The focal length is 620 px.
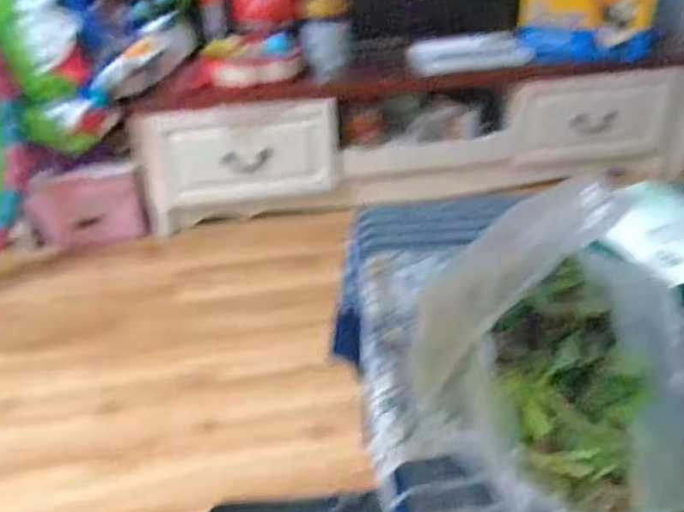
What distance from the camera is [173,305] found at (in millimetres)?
1562

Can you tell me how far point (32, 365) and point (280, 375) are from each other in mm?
586

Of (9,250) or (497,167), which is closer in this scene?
(9,250)

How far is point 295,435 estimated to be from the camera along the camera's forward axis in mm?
1231

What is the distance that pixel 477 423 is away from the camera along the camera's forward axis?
468 millimetres

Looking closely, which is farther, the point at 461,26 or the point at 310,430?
the point at 461,26

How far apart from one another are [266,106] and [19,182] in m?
0.66

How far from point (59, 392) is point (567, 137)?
1633 millimetres

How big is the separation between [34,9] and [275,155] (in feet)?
2.23

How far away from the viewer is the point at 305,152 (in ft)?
5.94

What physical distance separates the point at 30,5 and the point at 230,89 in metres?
0.48

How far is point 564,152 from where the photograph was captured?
204.7 centimetres

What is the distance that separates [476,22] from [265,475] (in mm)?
1378

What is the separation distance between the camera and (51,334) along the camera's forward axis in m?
1.52

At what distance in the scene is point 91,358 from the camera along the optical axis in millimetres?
1457

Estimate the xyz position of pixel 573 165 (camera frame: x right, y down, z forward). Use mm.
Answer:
(786, -308, 2057)

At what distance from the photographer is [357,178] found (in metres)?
1.88

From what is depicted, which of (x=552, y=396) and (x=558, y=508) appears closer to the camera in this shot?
(x=558, y=508)

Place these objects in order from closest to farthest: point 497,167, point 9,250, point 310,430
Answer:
point 310,430 → point 9,250 → point 497,167

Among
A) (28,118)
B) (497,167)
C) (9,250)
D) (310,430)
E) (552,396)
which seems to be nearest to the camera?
(552,396)

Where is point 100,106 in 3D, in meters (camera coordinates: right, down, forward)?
(-0.574, -0.358, 1.498)

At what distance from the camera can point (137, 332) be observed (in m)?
1.51

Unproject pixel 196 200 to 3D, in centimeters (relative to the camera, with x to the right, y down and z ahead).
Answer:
(-41.4, -15.8, 177.9)
